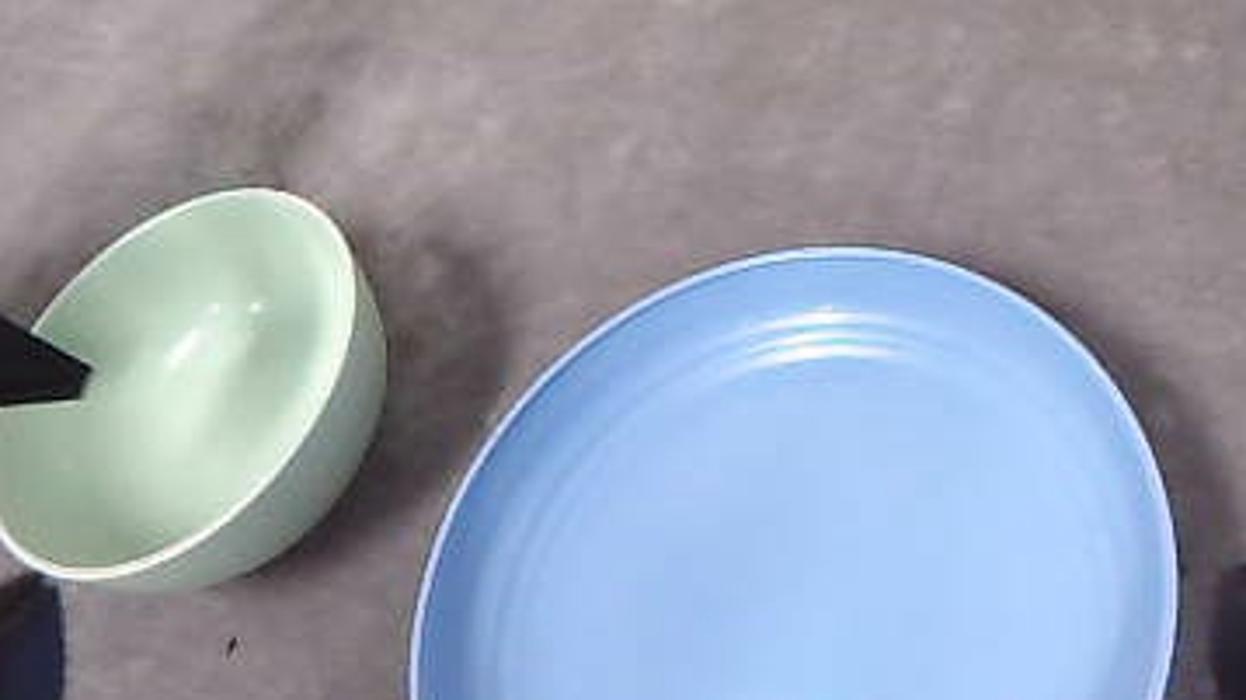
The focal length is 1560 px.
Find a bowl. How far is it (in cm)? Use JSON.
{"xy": [227, 332], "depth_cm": 55.5}
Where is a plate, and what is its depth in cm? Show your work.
Pixel: (791, 656)
Edges: (415, 635), (1171, 635)
Apparent size = 1171 - 415 = 756 px
True size ≈ 19.4 cm
Distance from the camera = focal length * true size / apparent size = 1560 * 19.4 / 756 = 40.0 cm
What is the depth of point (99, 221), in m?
0.640
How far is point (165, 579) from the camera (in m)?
0.454
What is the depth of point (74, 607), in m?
0.521
